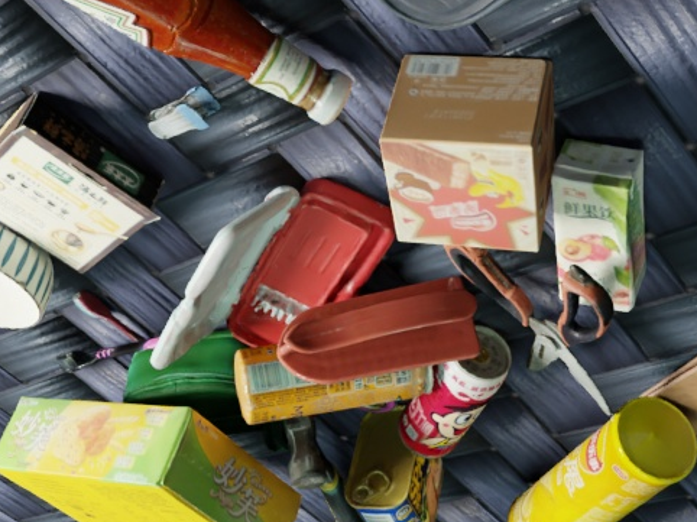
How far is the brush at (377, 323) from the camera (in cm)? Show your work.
Edges: (275, 350), (474, 315)
Real size parallel to the image plane ≈ 14.6 cm
Apparent size = sqrt((474 - 275)^2 + (350 - 315)^2) = 202 px
Focal length ≈ 1330 px
Distance from the camera = focal length * real size / apparent size = 1330 * 14.6 / 202 = 96.1 cm
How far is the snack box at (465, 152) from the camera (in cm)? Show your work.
Edges: (465, 55), (465, 247)
Real size parallel to the image plane ≈ 11.9 cm
Apparent size = 247 - 55 = 192 px
Distance from the camera = focal length * real size / apparent size = 1330 * 11.9 / 192 = 82.4 cm
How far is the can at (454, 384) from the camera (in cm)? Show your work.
Edges: (503, 337), (413, 452)
Real size parallel to the image plane ≈ 11.7 cm
Apparent size = sqrt((503 - 413)^2 + (452 - 337)^2) = 146 px
Distance from the camera = focal length * real size / apparent size = 1330 * 11.7 / 146 = 106.6 cm
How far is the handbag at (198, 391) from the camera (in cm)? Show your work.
Edges: (125, 382), (285, 436)
Real size parallel to the image plane ≈ 14.3 cm
Apparent size = sqrt((285 - 125)^2 + (436 - 382)^2) = 169 px
Distance from the camera = focal length * real size / apparent size = 1330 * 14.3 / 169 = 112.5 cm
